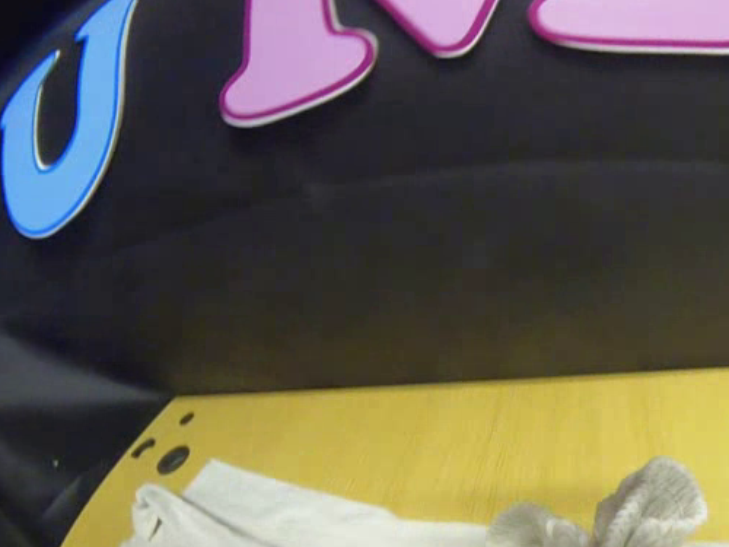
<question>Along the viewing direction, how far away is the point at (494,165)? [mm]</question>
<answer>320 millimetres.</answer>
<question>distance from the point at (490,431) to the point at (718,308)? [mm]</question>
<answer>231 millimetres.</answer>
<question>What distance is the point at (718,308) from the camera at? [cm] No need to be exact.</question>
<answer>30 centimetres.</answer>
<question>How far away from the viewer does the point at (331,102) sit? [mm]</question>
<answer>337 millimetres.</answer>
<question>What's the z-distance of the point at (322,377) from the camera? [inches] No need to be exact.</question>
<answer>21 inches.</answer>
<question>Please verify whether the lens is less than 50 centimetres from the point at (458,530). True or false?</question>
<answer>True.</answer>
